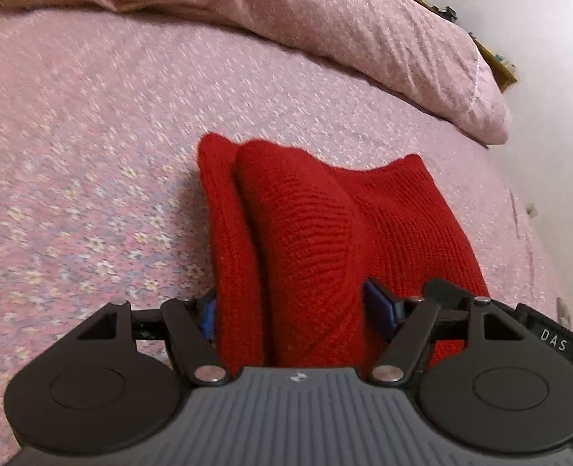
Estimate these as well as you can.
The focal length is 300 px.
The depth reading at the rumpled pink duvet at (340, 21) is 44.9 centimeters.
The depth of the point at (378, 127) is 45.5 centimeters.
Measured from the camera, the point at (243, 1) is 39.6 centimeters away.
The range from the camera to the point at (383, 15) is 48.7 centimeters.
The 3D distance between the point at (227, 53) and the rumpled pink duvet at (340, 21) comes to 23.1 centimeters.
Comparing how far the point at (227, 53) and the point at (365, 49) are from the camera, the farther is the point at (365, 49).
